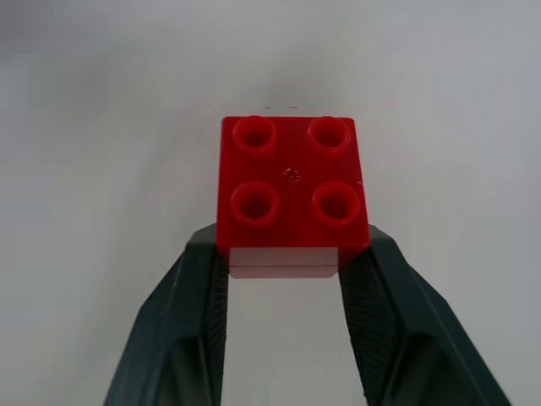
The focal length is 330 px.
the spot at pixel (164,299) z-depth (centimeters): 6.4
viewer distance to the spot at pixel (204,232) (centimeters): 8.1
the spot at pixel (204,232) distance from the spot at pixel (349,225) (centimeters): 3.4
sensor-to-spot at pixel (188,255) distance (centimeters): 7.1
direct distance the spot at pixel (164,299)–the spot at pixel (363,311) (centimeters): 4.2
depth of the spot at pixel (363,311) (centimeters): 7.2
